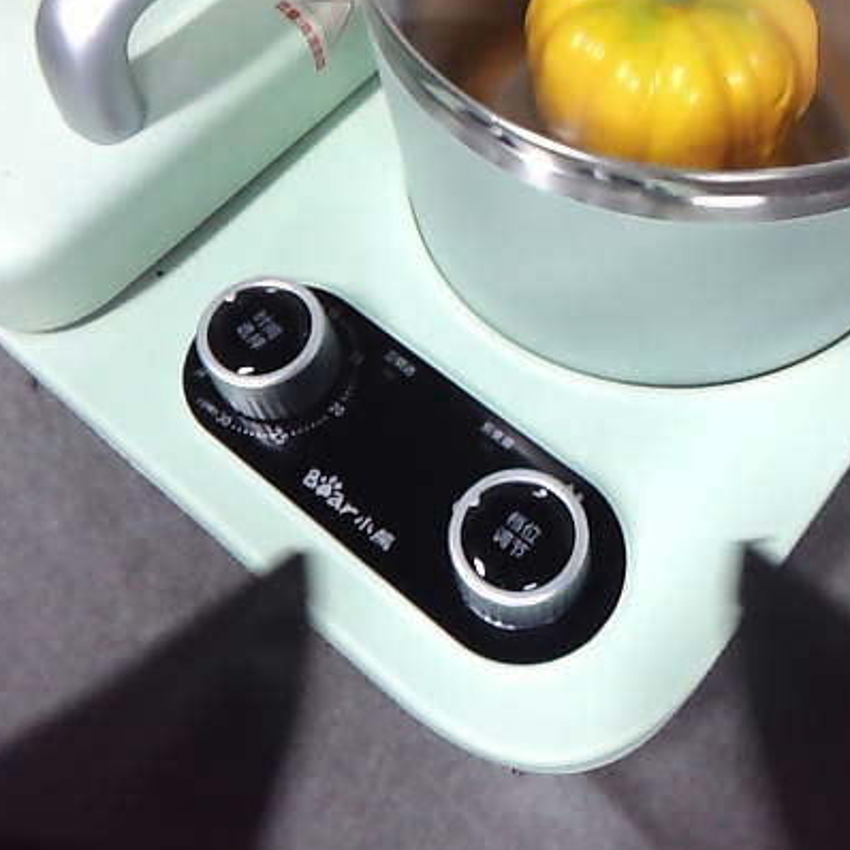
the lid @ [716, 30] sideways distance from gripper: Right by 2 inches.
the lid @ [716, 30] vert. offset from the gripper's centerline, wrist cam: Up by 2 inches.
left-right and up-down from the gripper axis to the pumpkin @ [673, 41]: Right by 2 inches and up by 2 inches.
forward reach from the gripper tips to the dials @ [270, 349]: 5 inches.
